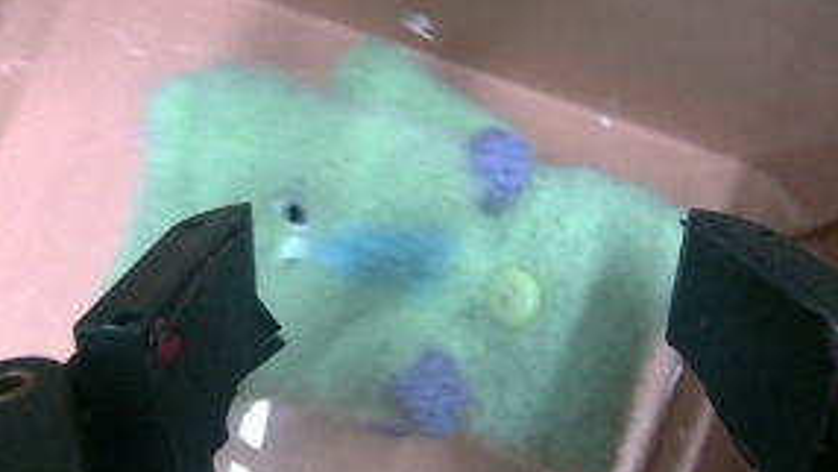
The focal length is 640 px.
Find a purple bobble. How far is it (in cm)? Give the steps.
Position in the image: (499, 150)
Endpoints: (499, 130), (499, 212)
Span in pixels = 212 − 130 = 82 px
Physical span ≈ 1.7 cm
Depth = focal length × physical span / span in pixels = 640 × 1.7 / 82 = 13.3 cm
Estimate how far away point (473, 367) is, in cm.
12.9
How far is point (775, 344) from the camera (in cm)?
7.4
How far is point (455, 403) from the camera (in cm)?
12.5
